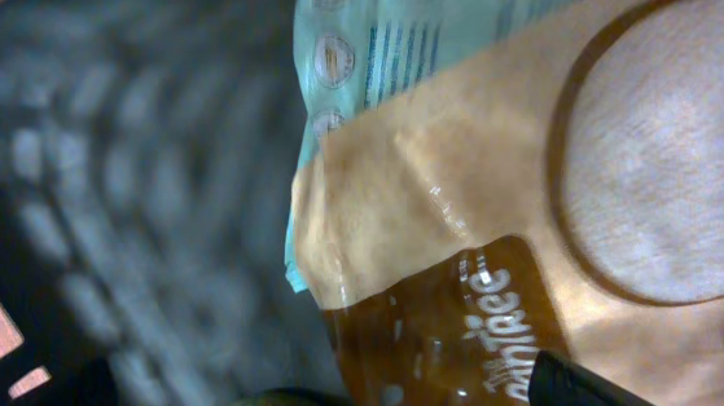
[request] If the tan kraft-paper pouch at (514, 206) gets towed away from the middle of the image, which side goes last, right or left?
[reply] Left
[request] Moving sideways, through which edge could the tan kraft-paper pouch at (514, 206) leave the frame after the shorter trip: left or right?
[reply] Right
